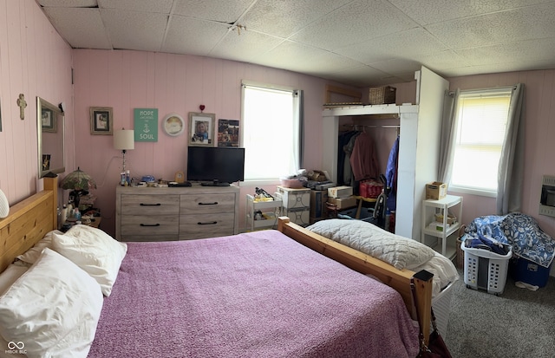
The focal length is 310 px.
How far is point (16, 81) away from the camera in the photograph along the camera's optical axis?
73.2 inches

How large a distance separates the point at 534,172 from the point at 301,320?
3765mm

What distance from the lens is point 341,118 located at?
5066 mm

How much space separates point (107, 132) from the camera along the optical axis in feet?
11.3

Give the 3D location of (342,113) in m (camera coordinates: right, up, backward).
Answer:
(0.95, 0.94, -4.46)

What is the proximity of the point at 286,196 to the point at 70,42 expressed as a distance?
286 centimetres

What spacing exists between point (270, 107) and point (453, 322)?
319 cm

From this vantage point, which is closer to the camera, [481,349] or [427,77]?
[481,349]

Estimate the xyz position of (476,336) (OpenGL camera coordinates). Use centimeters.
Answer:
(144, -114, -223)

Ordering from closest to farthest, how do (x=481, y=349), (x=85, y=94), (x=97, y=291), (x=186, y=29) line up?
1. (x=97, y=291)
2. (x=481, y=349)
3. (x=186, y=29)
4. (x=85, y=94)

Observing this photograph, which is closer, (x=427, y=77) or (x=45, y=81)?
(x=45, y=81)

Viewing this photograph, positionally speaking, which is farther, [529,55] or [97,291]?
[529,55]

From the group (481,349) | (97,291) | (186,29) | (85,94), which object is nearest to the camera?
(97,291)

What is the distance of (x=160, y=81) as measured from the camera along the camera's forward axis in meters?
3.61

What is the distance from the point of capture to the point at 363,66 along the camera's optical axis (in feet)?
12.6

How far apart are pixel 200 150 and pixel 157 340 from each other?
2.77m

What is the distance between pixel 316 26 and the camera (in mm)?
2611

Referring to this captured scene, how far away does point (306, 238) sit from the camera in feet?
7.52

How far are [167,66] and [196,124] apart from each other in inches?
28.8

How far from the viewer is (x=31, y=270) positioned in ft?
4.08

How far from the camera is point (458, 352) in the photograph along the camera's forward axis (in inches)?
81.0

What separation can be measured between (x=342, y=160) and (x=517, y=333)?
3058mm

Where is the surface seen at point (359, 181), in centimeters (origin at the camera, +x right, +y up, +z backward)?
(127, -4, -477)
